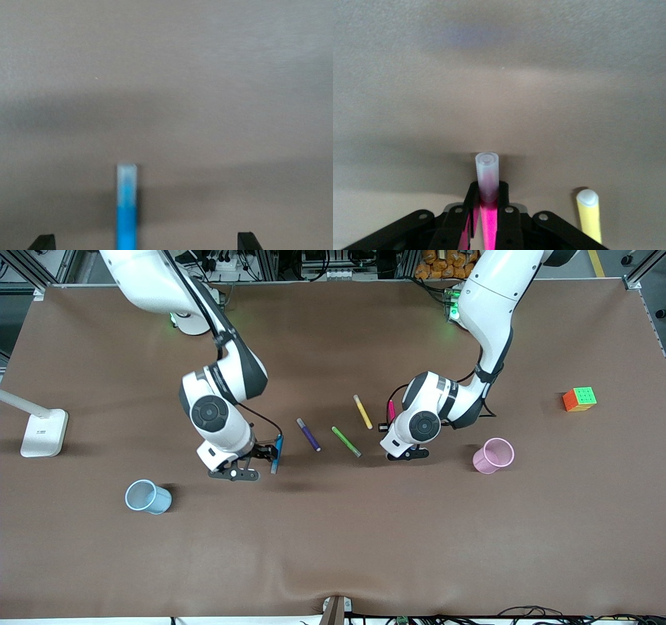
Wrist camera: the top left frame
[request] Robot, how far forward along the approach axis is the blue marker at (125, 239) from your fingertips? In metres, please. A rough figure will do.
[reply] 0.08 m.
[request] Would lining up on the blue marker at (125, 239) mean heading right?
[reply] No.
